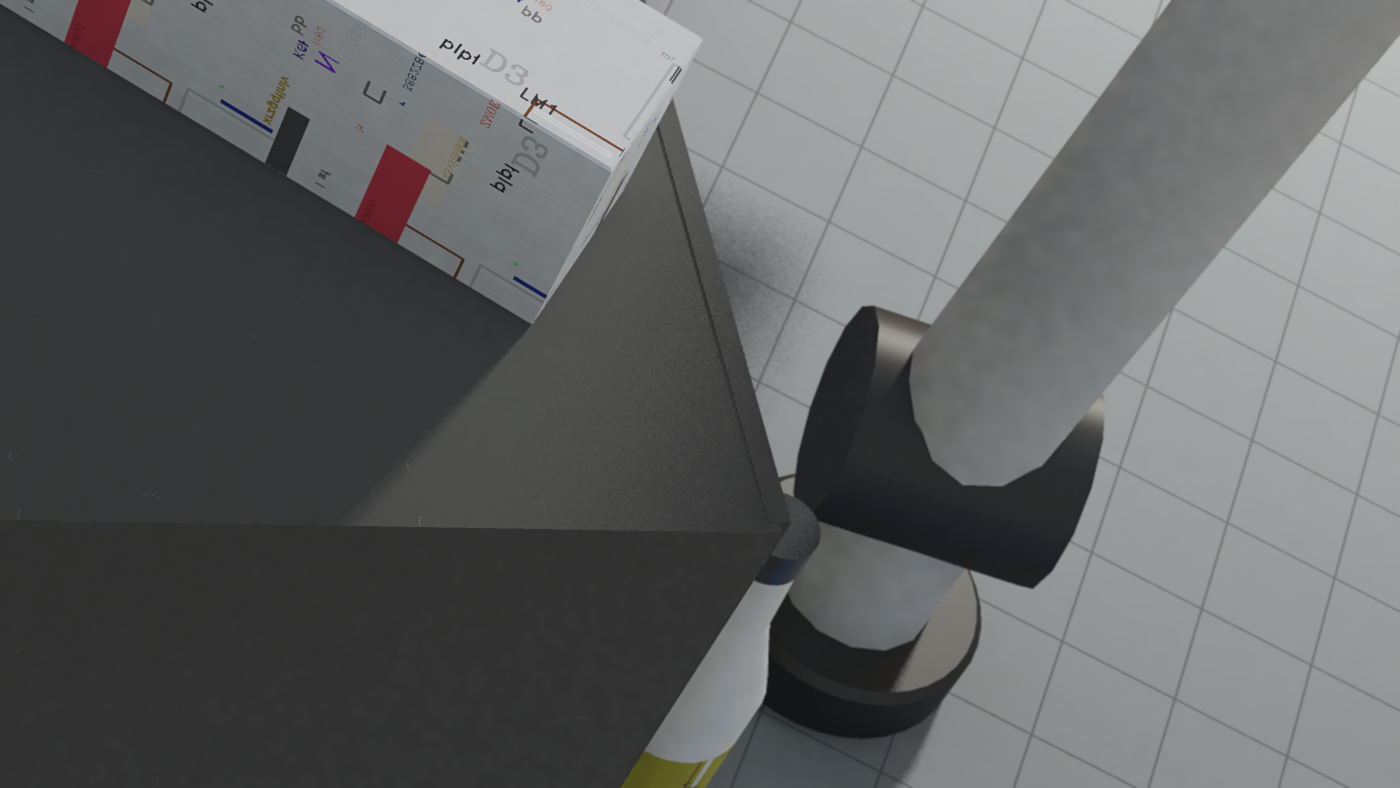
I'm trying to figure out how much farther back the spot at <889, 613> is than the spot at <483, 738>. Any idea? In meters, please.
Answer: About 0.4 metres
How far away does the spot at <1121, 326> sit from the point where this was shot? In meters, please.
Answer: About 1.4 metres
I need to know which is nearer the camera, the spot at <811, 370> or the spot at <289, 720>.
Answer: The spot at <289, 720>
